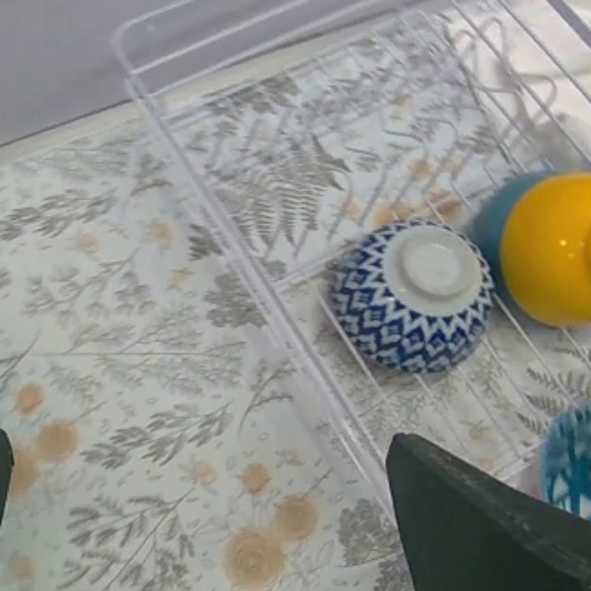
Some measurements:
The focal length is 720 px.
The yellow bowl located at (584, 244) lies ahead of the gripper tips, along the gripper axis, by twenty-eight centimetres.
The fingertips would draw even with the blue-patterned bowl located at (413, 286) after a forward move of twenty-six centimetres.
Laterally, the blue-patterned bowl located at (413, 286) lies away from the gripper tips by fourteen centimetres right.
To reach the yellow bowl located at (584, 244), the hand has to go right.
